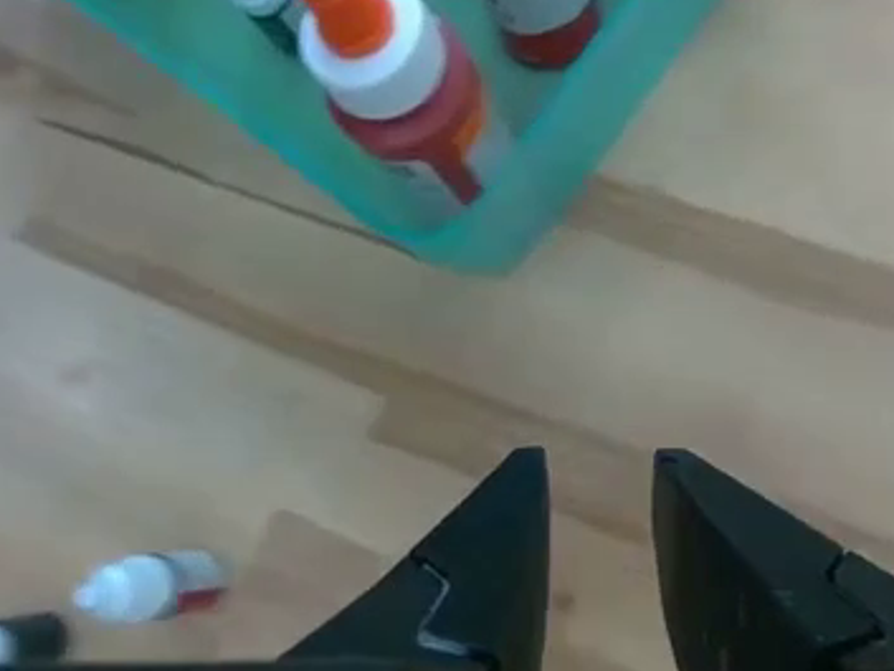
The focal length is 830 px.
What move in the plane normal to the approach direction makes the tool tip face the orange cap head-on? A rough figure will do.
To line the gripper up with the orange cap, it should move 5 centimetres to the left and 6 centimetres up.

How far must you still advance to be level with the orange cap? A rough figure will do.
Depth-wise, along the approach, the orange cap lies in front of the fingers by 7 centimetres.

